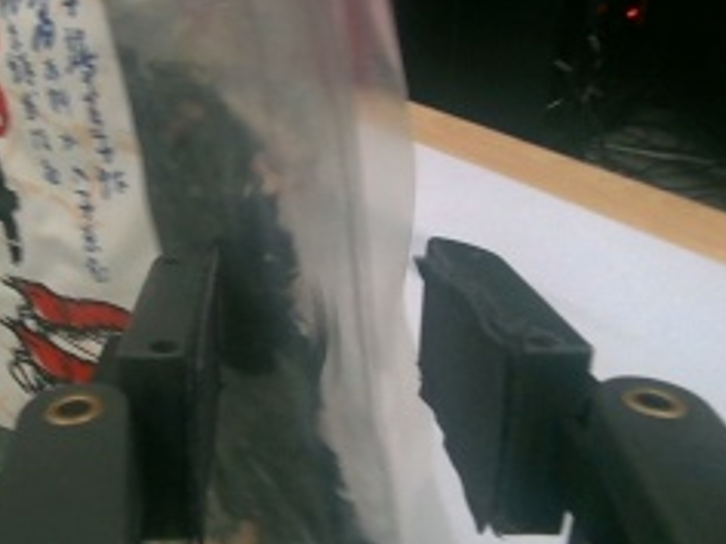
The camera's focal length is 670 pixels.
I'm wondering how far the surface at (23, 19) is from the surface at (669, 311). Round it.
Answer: About 15 inches apart.
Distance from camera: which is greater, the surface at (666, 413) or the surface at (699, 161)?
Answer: The surface at (699, 161), I'd say.
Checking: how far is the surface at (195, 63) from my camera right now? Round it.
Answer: The depth is 4 inches.
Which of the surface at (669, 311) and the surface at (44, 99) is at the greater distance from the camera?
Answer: The farther one is the surface at (669, 311).
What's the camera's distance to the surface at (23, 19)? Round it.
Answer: Roughly 5 inches from the viewpoint.
